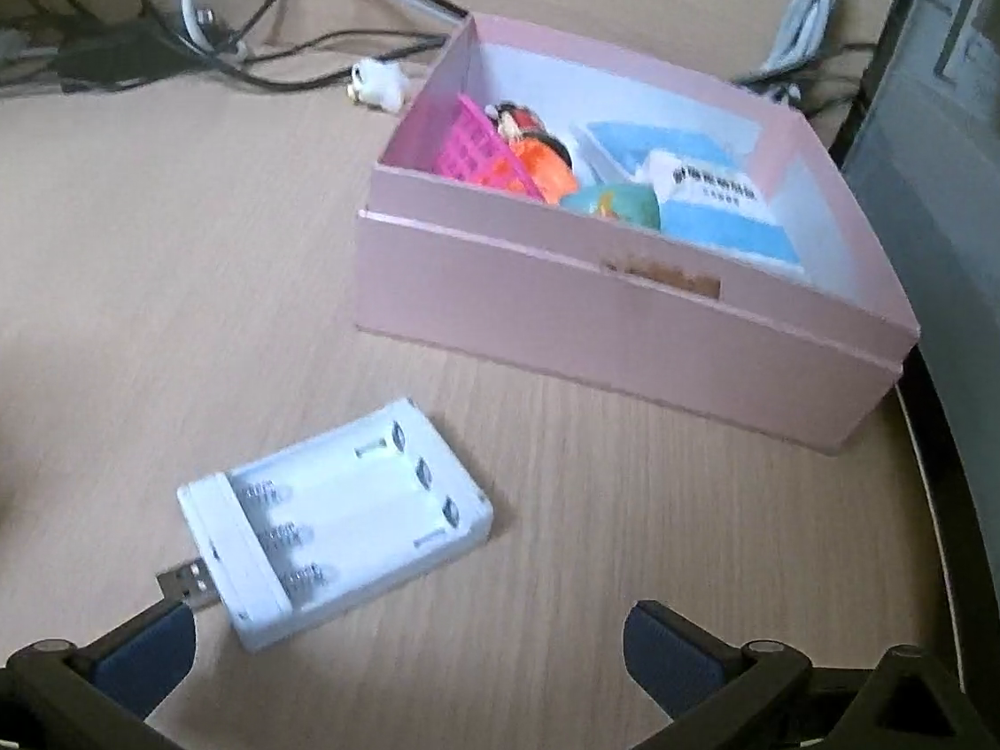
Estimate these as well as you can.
Regardless of apparent size in the photo, which is smaller, the white battery charger at <333, 519> or the pink box at <621, 320>?
=> white battery charger
Tell me if the pink box at <621, 320> is up or down from the pink basket at <475, 151> in this photo.
=> down
camera frame: the location of the pink box at <621, 320> relative to the white battery charger at <333, 519>, as left/right, up/down, forward/back distances? [m] Use signs: + is left and up and forward.
=> [-0.090, +0.062, +0.025]
Given that the blue packet at <718, 213> won't move, must the pink basket at <475, 151> go left or right to reach it?
=> right
Considering only the image's vertical axis, to reach the blue packet at <718, 213>, which way does the white battery charger at <333, 519> need to move?
=> up
